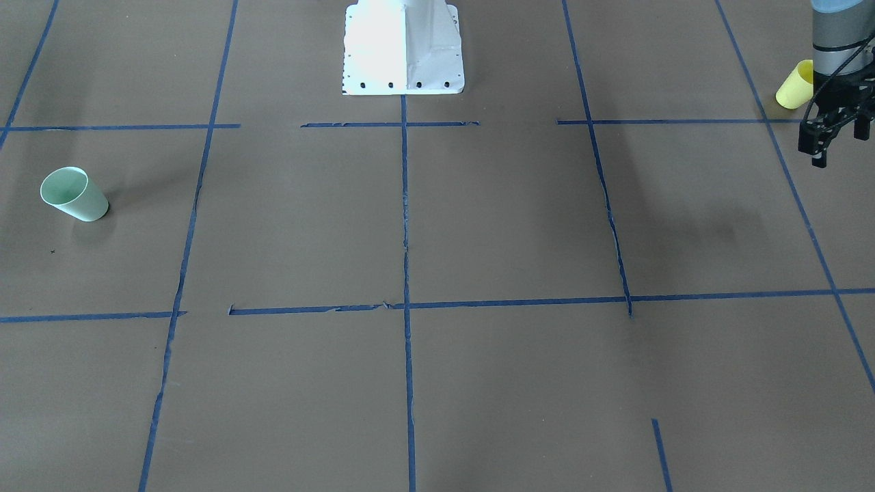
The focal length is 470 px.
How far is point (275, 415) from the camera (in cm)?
75.3
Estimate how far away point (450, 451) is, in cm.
74.1
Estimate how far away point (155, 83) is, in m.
1.016
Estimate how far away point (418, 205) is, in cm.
91.9
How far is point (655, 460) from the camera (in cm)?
74.8
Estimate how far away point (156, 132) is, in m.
0.963
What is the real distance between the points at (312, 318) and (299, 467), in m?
0.236
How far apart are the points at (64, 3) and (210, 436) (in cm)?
105.7
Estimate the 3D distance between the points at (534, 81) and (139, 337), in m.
0.929
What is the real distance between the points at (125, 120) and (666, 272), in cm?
111.8
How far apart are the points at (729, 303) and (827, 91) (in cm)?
37.9
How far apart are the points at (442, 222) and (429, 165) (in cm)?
13.4
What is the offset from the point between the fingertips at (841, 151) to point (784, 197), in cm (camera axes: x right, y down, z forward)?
-0.7, 6.8, 12.9
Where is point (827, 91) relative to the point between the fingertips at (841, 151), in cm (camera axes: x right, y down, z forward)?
-9.3, -7.8, -8.3
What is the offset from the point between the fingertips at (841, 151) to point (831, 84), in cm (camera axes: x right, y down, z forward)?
-10.2, -8.3, -10.2
